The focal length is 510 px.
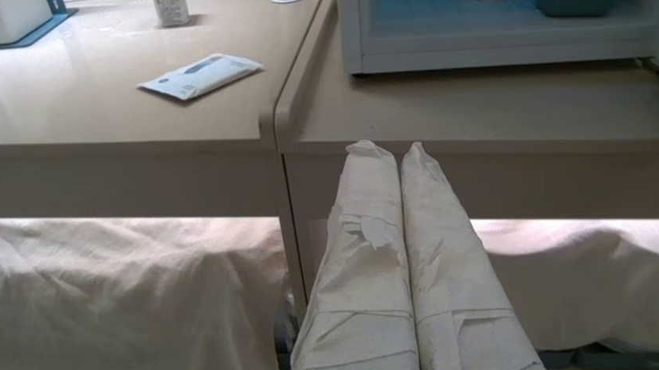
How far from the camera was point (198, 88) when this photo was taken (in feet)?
1.955

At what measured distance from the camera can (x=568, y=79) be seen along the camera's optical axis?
55.9cm

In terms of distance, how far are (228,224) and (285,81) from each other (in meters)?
0.359

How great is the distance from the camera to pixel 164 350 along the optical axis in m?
0.829

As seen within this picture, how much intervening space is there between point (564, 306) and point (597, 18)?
0.405 meters

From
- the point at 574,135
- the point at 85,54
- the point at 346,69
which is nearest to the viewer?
the point at 574,135

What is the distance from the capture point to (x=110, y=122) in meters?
0.558

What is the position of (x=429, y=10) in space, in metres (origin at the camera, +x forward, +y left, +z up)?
(0.616, -0.120, 0.209)

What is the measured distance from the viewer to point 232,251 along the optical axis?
788 mm

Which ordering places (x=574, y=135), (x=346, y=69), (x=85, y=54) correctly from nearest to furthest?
(x=574, y=135) → (x=346, y=69) → (x=85, y=54)

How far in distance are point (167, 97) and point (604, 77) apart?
0.493 meters

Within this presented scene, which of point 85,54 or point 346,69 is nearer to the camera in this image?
point 346,69

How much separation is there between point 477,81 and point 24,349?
85.3cm

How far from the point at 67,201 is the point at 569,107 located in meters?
0.545

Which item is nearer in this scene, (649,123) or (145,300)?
(649,123)

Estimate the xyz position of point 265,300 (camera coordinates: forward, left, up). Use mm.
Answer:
(803, 100, -181)

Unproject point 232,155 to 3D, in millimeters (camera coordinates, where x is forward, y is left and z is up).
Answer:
(522, 97, 29)

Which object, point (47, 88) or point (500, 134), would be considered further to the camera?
point (47, 88)

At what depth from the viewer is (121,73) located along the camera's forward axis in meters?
0.676

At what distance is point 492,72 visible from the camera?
58.7 cm

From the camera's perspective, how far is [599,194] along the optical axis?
500 millimetres

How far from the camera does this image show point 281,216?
0.571 meters

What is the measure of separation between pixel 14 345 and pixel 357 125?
75.7 cm
